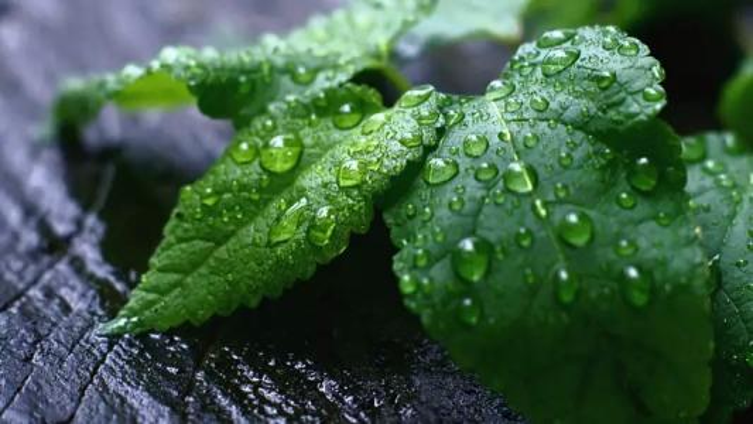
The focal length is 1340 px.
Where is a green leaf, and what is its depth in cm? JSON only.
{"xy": [277, 204], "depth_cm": 15.7}
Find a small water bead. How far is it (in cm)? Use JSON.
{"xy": [287, 224], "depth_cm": 15.4}
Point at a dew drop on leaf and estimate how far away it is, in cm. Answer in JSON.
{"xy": [471, 259], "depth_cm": 14.1}
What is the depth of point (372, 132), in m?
0.160
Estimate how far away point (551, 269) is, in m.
0.140
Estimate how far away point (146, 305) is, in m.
0.155
